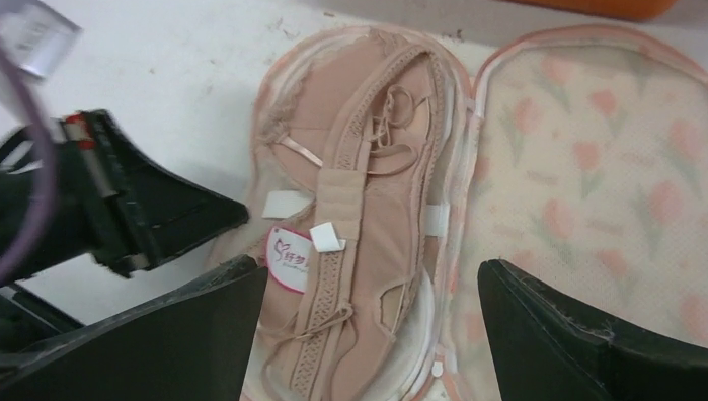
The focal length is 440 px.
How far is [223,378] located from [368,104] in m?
0.251

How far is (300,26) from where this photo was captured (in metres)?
0.428

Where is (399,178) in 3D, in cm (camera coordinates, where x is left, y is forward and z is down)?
(-3.3, 30.8, -1.5)

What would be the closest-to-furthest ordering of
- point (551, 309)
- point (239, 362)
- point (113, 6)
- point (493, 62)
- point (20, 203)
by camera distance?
point (551, 309)
point (239, 362)
point (20, 203)
point (493, 62)
point (113, 6)

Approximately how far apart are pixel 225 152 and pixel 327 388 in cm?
22.8

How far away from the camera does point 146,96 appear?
46.0cm

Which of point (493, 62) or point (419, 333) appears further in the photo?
point (493, 62)

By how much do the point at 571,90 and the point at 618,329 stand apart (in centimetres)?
29.6

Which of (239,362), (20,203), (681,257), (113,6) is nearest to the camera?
(239,362)

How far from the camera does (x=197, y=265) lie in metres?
0.382

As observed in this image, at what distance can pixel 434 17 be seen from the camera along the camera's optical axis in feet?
1.264

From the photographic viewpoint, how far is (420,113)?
0.324 m

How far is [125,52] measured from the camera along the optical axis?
491 mm

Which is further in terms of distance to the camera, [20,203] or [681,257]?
[681,257]

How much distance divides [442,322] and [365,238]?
8.2 cm

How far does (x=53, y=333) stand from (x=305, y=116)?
0.300 m

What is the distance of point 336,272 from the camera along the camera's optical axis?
301 millimetres

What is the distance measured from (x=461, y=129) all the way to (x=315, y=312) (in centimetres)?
17.8

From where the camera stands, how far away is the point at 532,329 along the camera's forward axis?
3.81 inches

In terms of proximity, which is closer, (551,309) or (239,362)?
(551,309)

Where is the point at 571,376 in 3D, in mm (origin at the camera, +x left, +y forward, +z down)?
(-40, 77, 32)

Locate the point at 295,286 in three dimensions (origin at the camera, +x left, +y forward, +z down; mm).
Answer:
(41, 312, 61)

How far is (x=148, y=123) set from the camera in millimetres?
449
